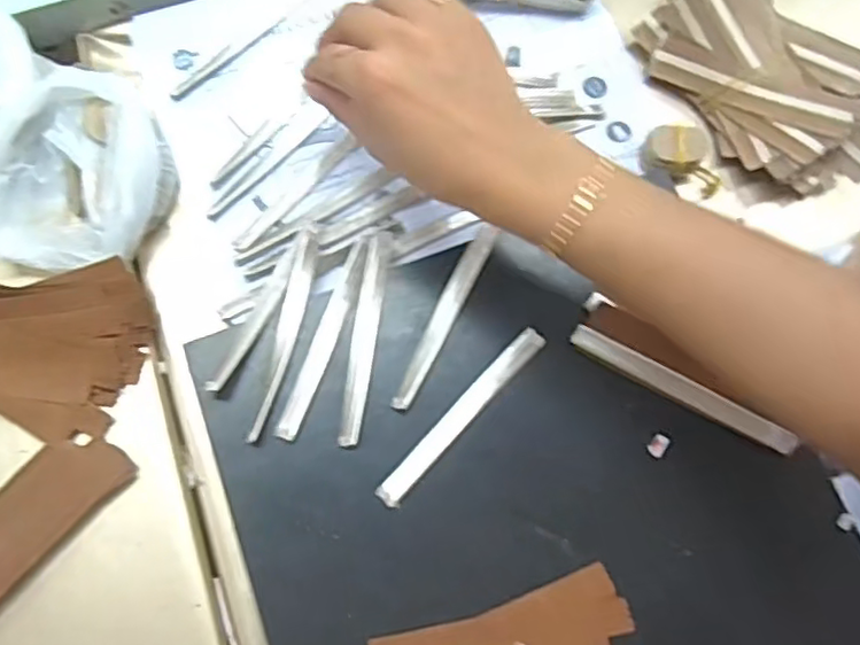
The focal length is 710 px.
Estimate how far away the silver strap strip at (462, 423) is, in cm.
38.1
